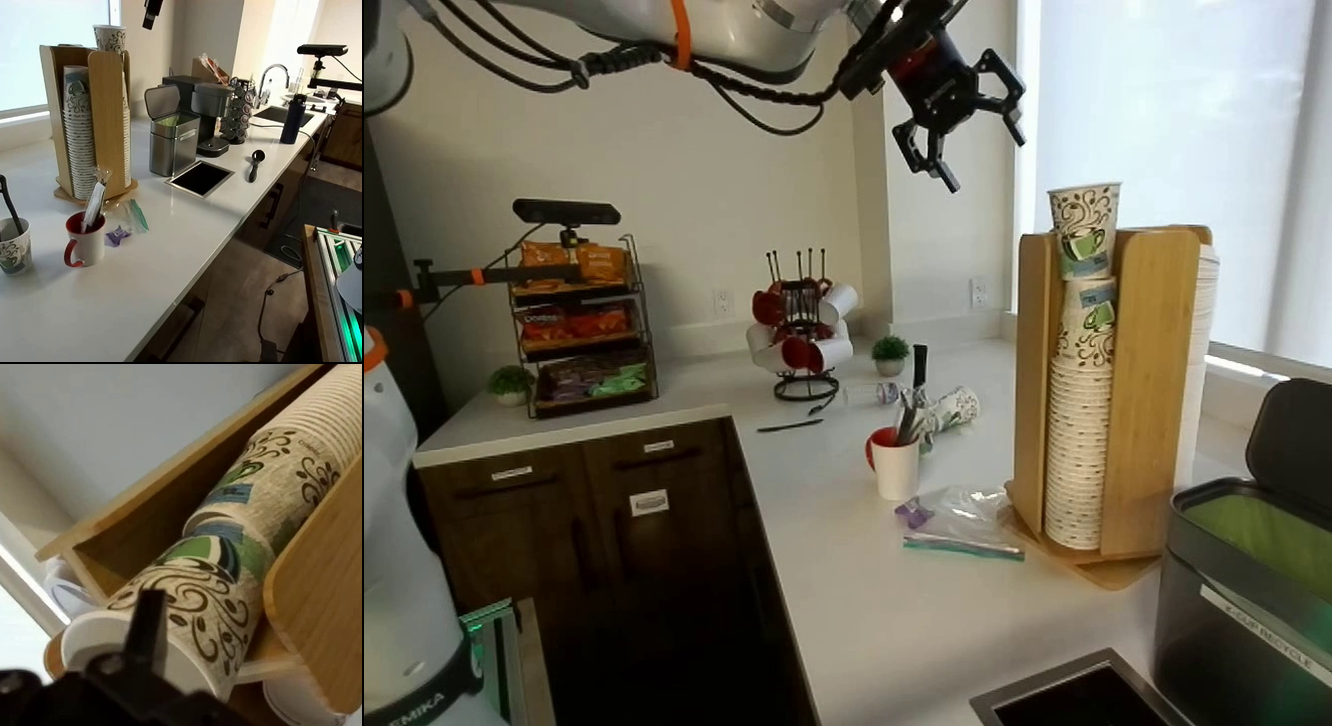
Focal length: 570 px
Point (344,536) appears at a camera distance of 0.340 m.
The distance of point (97,604) from the cup at (207,595) is about 0.136 m.
Between point (146,384) and point (298,391), the distance is 0.352 m.
For the cup at (207,595) versus point (97,604), the deeper object is point (97,604).
The camera is separated from point (357,509) by 0.361 m.
